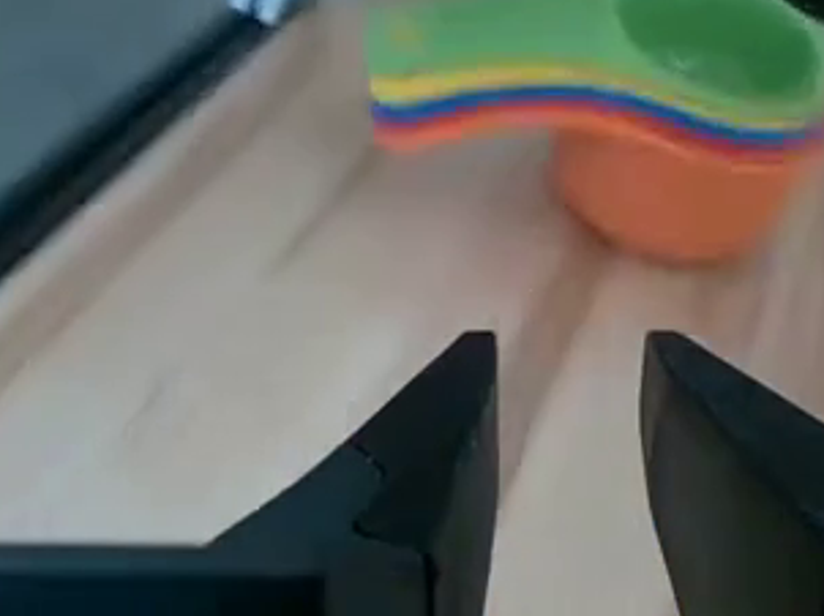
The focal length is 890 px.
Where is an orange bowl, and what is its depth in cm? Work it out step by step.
Pixel: (686, 211)
Edges: (559, 196), (789, 201)
Apparent span = √((789 − 559)² + (201 − 196)²) = 230 px
Real span ≈ 7.1 cm
Distance = focal length × real span / apparent span = 890 × 7.1 / 230 = 27.5 cm
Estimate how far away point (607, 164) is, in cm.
27.0
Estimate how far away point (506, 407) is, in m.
0.238
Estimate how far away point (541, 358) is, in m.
0.251
